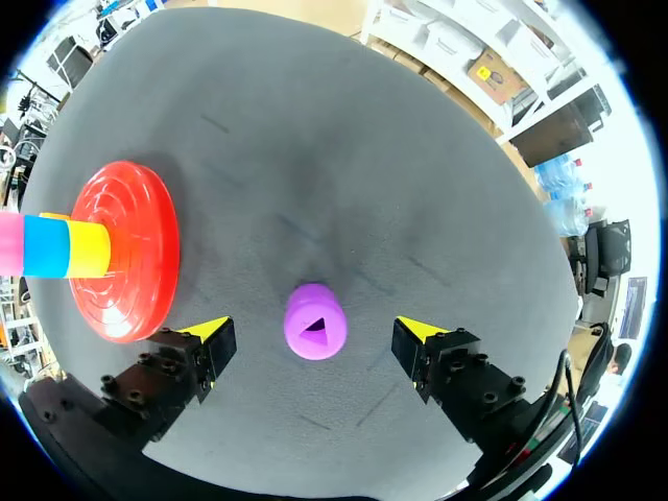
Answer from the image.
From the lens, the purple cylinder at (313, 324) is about 10.2 cm away.
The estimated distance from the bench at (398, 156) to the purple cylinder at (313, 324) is 14.5 cm.
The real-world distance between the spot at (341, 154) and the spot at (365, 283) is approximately 10.0 cm.
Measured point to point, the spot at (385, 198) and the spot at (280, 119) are 10.9 cm apart.
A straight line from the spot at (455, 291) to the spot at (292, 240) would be 14.2 cm long.
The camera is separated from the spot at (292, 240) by 15.6 cm.
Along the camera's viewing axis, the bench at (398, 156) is 16.5 cm out.
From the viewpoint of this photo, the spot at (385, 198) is 16.2 cm away.
